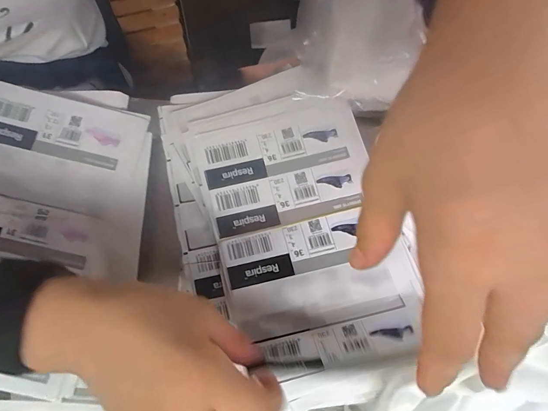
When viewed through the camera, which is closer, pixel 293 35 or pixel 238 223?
pixel 238 223

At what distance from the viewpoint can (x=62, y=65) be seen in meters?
0.340

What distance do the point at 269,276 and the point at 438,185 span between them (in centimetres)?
17.3

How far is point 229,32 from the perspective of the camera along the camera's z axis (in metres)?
1.243

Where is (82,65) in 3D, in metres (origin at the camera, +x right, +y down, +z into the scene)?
(-0.219, -0.160, 0.360)

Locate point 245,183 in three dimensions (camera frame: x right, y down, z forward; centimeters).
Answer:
(-2.5, -1.9, 29.1)

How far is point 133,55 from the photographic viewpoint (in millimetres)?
530

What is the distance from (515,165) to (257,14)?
52.34 inches

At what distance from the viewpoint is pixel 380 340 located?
246 mm

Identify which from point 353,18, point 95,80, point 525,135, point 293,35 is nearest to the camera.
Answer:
point 525,135

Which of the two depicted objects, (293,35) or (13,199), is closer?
(13,199)

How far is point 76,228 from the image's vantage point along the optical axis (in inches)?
10.19

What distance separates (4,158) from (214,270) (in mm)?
203

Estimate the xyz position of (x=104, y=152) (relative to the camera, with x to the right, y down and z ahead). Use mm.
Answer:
(-149, -46, 277)

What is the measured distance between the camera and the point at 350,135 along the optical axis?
30.6 cm

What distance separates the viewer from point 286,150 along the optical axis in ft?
0.984

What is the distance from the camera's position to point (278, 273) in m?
0.272

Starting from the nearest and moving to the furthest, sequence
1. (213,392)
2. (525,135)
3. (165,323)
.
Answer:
(525,135) < (213,392) < (165,323)

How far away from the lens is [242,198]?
0.288 metres

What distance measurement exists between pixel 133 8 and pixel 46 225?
46.2 cm

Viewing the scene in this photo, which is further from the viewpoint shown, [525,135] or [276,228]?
[276,228]

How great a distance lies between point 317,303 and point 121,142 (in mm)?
216

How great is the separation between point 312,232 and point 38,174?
0.237 meters
